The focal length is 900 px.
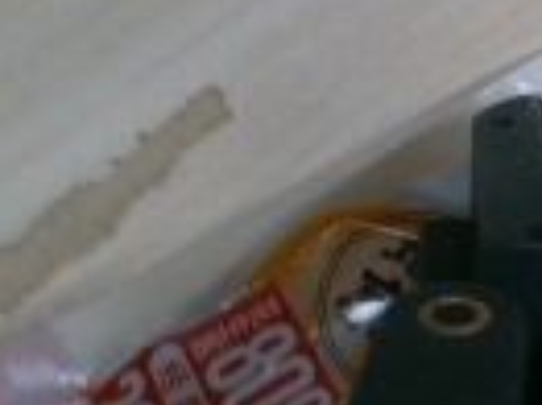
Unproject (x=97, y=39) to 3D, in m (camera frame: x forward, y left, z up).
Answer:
(0.127, 0.023, 0.022)

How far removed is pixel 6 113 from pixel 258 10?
0.035 m

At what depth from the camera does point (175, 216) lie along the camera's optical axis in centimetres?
12.1

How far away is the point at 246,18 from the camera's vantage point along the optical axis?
124mm

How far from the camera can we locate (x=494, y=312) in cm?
7.0

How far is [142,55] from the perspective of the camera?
12.5 cm

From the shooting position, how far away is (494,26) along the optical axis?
0.119m

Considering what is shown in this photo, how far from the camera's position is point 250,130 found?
4.78 inches

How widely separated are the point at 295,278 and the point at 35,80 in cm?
5.2

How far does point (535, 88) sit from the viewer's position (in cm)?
11.2

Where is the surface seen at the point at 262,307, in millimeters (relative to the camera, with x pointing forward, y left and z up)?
(96, 0, -11)

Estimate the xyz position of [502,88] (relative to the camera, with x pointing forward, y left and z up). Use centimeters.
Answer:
(11.7, -3.1, 1.5)

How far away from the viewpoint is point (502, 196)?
0.263 feet

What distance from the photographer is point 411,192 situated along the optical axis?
0.110 metres
